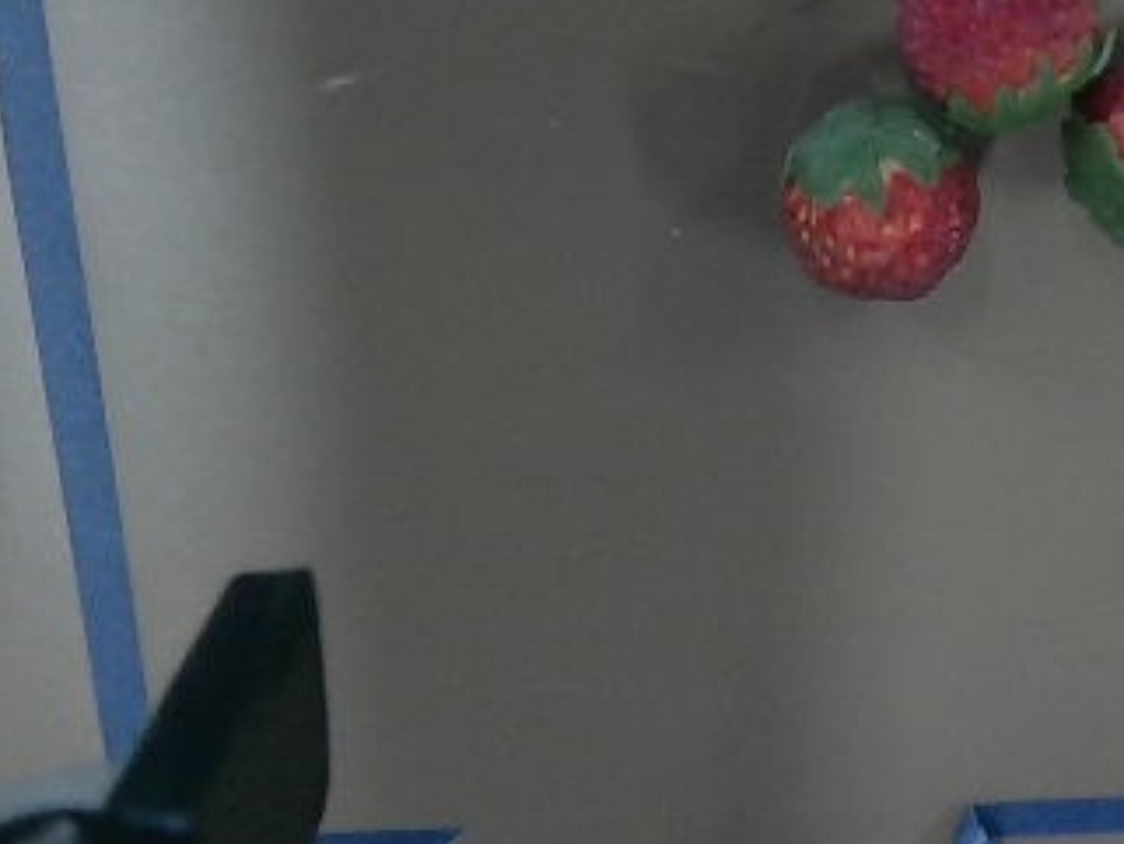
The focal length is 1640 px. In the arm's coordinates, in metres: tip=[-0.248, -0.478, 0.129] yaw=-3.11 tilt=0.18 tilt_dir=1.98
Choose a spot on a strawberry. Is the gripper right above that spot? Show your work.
Strawberry: at (884, 190)
Where the gripper would land: (718, 168)
Offset right in the image: about 0.024 m
Offset up in the image: about 0.005 m
Image right, in the arm's axes = (cos(yaw), sin(yaw)) = (cos(-3.11), sin(-3.11)) = (-1.000, -0.032)
Image up, in the arm's axes = (-sin(yaw), cos(yaw)) = (0.032, -1.000)
Move = offset right * image right + offset up * image up = 0.024 * (-1.000, -0.032) + 0.005 * (0.032, -1.000) = (-0.024, -0.006) m
Target = tip + move = (-0.248, -0.478) + (-0.024, -0.006) = (-0.272, -0.484) m
Distance to move = sqrt((-0.024)^2 + (-0.006)^2) = 0.025 m
Lined up (within 0.02 m)? 0.025 >= 0.02, so no
